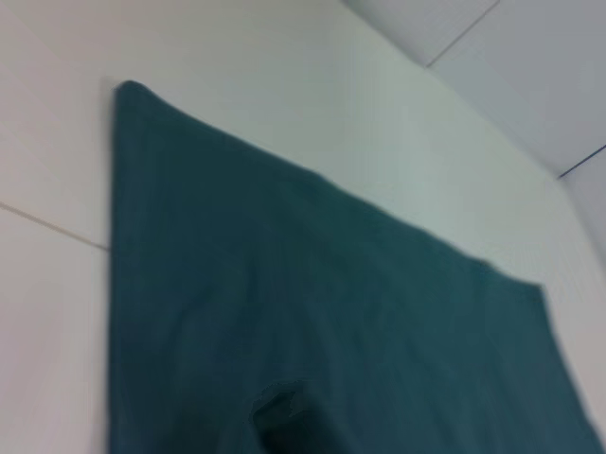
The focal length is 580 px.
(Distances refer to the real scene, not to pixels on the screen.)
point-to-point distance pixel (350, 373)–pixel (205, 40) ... 11.6 inches.
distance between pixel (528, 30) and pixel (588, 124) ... 9.0 inches.
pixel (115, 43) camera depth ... 15.6 inches.
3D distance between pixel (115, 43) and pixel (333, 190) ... 7.8 inches.
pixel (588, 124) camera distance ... 37.6 inches.
